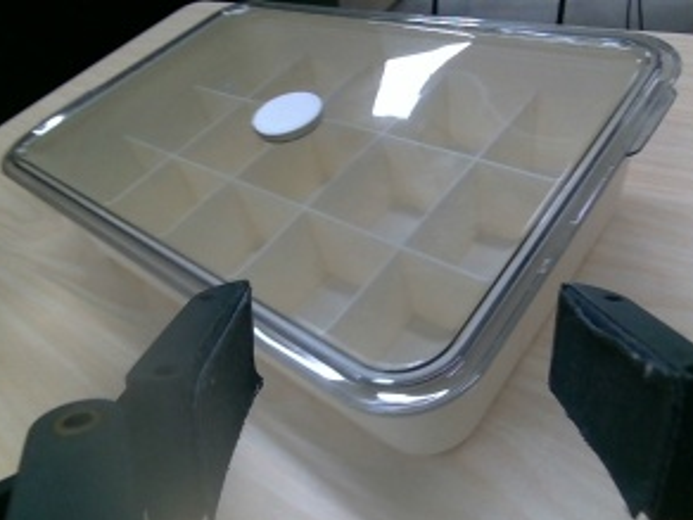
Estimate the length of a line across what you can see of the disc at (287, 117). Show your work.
True span: about 3.4 cm
Endpoints: (255, 128), (323, 105)
Span in pixels = sqrt((323 - 255)^2 + (128 - 105)^2) = 72 px
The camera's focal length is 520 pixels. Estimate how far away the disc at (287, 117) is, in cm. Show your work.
Depth = focal length * true span / span in pixels = 520 * 3.4 / 72 = 24.6 cm
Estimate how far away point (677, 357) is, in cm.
7.1
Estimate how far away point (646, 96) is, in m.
0.199
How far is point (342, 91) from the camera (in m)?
0.321
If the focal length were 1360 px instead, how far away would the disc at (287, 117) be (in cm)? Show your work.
Depth = focal length * true span / span in pixels = 1360 * 3.4 / 72 = 64.2 cm
